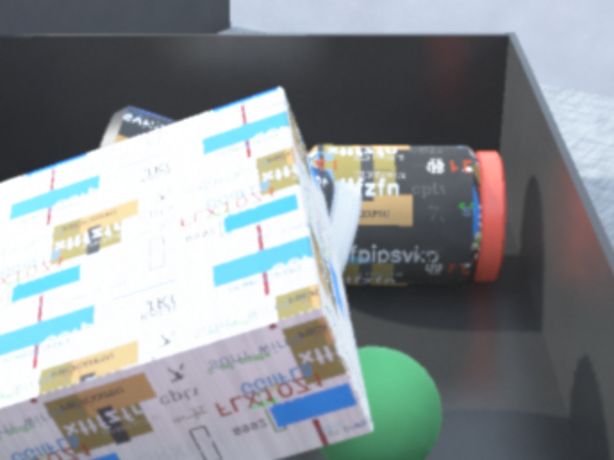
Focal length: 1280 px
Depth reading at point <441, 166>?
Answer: 801 mm
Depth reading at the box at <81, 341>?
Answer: 480 mm
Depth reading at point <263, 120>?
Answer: 562 mm
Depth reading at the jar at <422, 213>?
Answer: 790 mm
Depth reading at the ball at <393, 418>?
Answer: 615 mm
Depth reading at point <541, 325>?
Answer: 794 mm
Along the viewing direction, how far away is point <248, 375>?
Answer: 468 mm
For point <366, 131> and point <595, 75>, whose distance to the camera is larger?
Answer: Point <595, 75>
